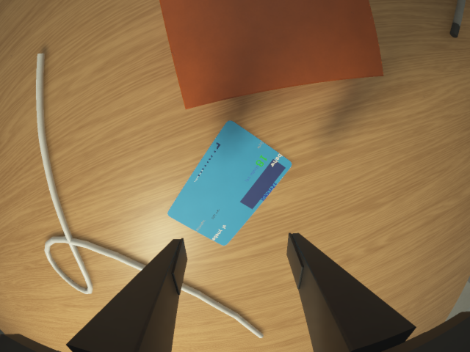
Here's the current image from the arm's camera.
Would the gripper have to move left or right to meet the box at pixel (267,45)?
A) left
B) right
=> B
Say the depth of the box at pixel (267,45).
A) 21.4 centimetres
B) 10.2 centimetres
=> B
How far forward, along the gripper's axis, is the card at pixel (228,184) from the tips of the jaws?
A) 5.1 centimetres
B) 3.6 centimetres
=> A
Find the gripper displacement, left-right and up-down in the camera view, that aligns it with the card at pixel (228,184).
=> left 0.4 centimetres, up 1.5 centimetres
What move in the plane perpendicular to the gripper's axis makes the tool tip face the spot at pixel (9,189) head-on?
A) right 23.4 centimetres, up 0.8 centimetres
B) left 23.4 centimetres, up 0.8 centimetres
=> B
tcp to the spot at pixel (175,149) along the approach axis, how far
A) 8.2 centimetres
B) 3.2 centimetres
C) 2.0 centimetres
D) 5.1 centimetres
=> D
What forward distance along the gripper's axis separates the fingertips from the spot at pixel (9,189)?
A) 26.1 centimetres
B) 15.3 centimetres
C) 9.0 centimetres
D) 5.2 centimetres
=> D
